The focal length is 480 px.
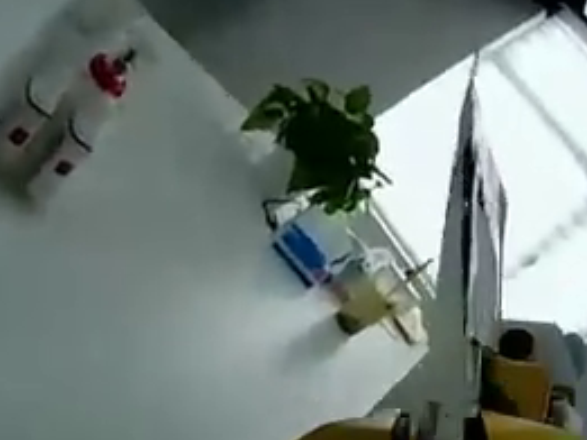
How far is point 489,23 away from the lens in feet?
8.30

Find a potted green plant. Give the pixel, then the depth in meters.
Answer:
(324, 140), 1.160 meters

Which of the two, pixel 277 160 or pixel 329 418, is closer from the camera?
pixel 329 418

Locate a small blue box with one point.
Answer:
[300, 250]

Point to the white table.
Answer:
(140, 301)

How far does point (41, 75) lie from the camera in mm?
330

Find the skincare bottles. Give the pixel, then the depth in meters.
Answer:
(50,108), 0.334 meters

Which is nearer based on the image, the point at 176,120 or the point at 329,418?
the point at 329,418

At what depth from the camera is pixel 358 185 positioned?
1.25 metres

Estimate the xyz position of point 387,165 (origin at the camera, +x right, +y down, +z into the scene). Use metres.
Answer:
(0.528, -0.309, 2.623)

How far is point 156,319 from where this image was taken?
1.503ft

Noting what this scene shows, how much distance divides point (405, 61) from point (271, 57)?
0.85 m

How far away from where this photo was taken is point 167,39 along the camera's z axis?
1.30m

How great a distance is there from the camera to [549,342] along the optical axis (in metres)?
0.24

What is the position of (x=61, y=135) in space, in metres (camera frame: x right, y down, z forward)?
(-0.197, -0.064, 0.358)

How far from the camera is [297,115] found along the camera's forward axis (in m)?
1.18

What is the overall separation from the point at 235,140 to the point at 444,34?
1861 millimetres

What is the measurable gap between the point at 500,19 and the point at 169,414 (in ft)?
9.45

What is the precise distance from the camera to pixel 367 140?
1.20 m

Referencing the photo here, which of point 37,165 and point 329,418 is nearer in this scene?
point 37,165
